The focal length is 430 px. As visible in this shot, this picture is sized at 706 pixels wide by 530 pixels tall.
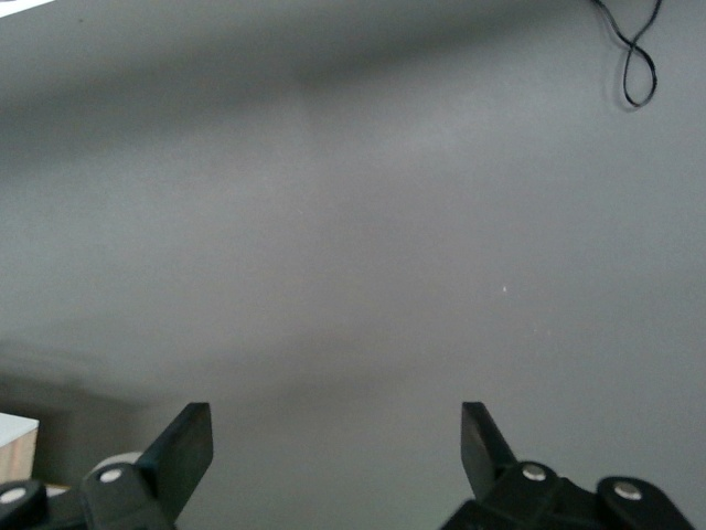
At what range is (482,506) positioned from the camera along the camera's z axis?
3.53 inches

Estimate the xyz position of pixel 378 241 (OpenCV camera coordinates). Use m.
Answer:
(0.031, -0.034, 0.569)

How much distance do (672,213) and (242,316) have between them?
0.585m

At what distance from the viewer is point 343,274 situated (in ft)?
1.902

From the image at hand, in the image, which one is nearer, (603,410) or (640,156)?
(640,156)

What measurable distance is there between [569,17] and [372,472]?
0.661m

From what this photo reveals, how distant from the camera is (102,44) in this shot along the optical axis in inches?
21.53

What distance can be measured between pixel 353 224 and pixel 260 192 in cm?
13.0

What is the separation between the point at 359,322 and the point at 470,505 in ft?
1.657

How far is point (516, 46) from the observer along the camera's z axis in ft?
1.704

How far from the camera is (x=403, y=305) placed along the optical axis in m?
0.583

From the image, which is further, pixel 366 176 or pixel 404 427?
pixel 404 427

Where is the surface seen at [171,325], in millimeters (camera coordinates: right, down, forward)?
(-263, 83, 607)

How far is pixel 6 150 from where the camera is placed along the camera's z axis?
578 millimetres

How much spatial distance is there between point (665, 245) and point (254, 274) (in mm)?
545

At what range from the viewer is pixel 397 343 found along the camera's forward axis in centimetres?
59.4

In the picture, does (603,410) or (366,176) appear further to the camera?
(603,410)

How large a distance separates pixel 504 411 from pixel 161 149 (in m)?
0.593

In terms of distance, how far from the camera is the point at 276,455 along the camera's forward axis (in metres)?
0.634

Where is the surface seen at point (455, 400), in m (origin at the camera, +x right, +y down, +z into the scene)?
(0.140, 0.189, 0.604)

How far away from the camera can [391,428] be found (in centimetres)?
61.7
